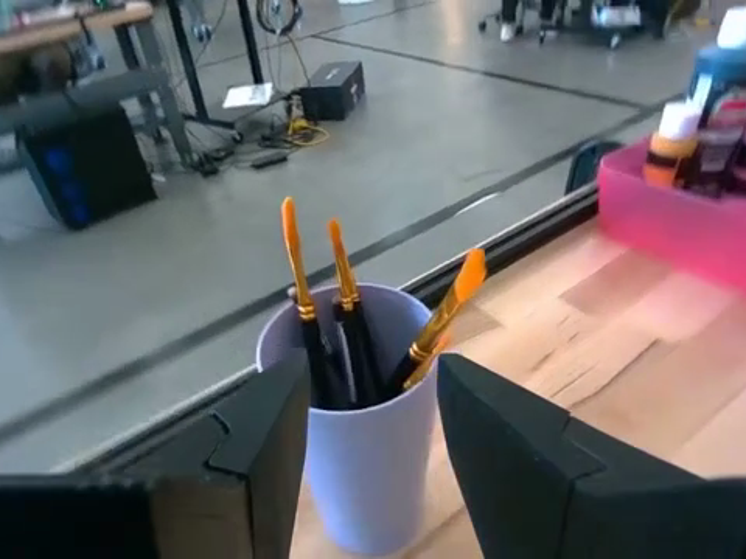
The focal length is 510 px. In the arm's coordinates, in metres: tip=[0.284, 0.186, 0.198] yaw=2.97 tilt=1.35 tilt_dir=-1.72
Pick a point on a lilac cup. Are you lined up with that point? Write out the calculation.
Lilac cup: at (370, 443)
Where the gripper would land if lowered straight down: below the image
Offset right in the image ≈ 0.000 m
Offset up in the image ≈ 0.050 m
Image right, in the arm's axes = (cos(yaw), sin(yaw)) = (cos(2.97), sin(2.97)) = (-0.985, 0.171)
Image up, in the arm's axes = (-sin(yaw), cos(yaw)) = (-0.171, -0.985)
Move = offset right × image right + offset up × image up = 0.000 × (-0.985, 0.171) + 0.050 × (-0.171, -0.985) = (-0.009, -0.049) m
Goal = tip + move = (0.284, 0.186) + (-0.009, -0.049) = (0.275, 0.137) m
Distance to move = √((-0.009)² + (-0.049)²) = 0.050 m
Lined up (within 0.02 m)? 0.050 ≥ 0.02, so no
